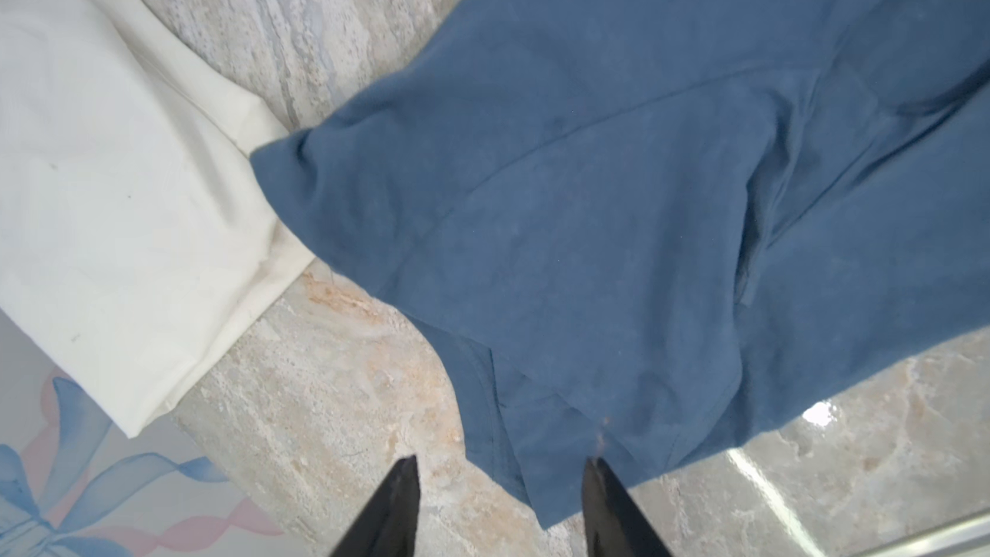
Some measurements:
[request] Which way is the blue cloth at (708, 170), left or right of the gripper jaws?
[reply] Right.
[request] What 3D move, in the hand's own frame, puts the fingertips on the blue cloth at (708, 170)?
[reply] Right: 9.4 cm, up: 3.7 cm and forward: 11.3 cm.
